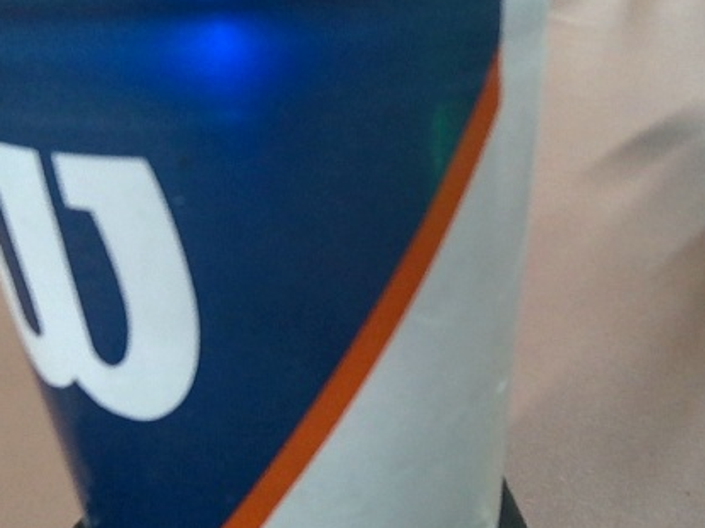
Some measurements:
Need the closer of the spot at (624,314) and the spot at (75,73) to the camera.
the spot at (75,73)
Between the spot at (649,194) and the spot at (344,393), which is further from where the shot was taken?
the spot at (649,194)
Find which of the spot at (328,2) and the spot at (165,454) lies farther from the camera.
the spot at (165,454)
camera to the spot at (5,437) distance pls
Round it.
approximately 28cm
